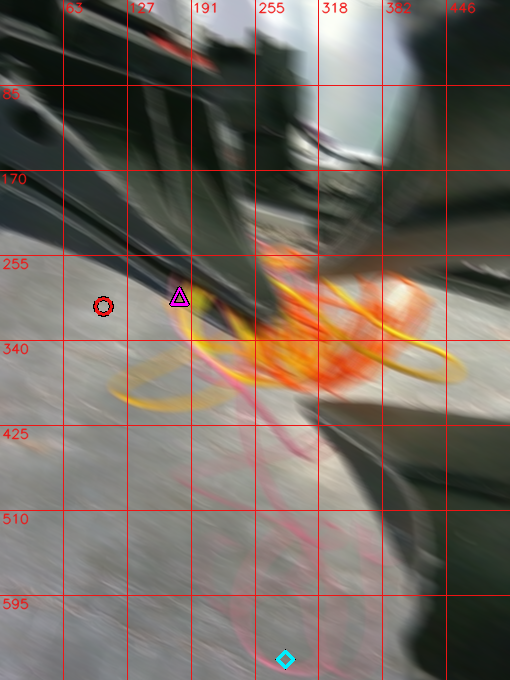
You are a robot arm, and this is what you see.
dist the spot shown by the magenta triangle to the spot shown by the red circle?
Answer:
roughly 33.0 cm
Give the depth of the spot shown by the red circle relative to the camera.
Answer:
43.7 cm.
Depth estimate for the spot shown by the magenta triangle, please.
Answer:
13.1 cm, roughly.
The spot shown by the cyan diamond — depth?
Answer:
Roughly 26.2 cm.
